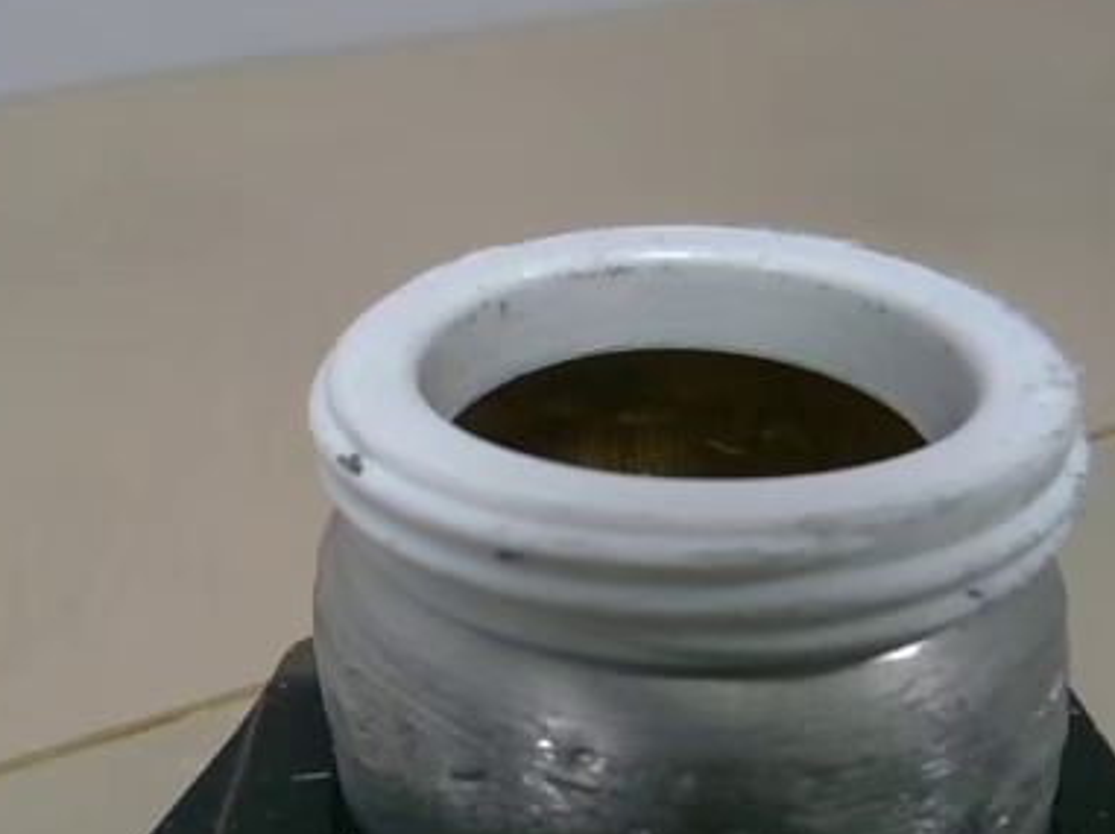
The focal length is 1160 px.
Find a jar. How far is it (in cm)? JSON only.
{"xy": [689, 598], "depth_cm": 5.2}
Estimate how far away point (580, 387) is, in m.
0.073
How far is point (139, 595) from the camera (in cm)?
23.6
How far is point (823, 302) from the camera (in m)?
0.068
